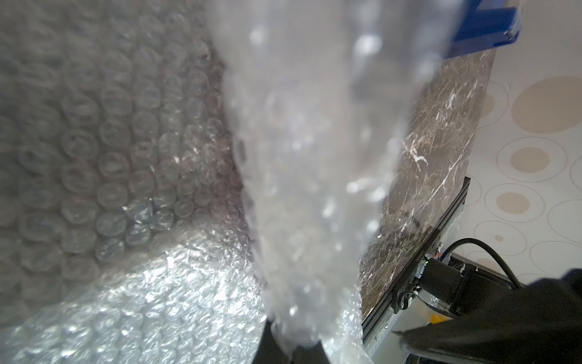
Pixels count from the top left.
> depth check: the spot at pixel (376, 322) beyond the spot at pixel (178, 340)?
yes
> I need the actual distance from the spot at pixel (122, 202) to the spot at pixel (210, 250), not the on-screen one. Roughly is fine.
5 cm
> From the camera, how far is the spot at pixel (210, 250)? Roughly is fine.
12 cm
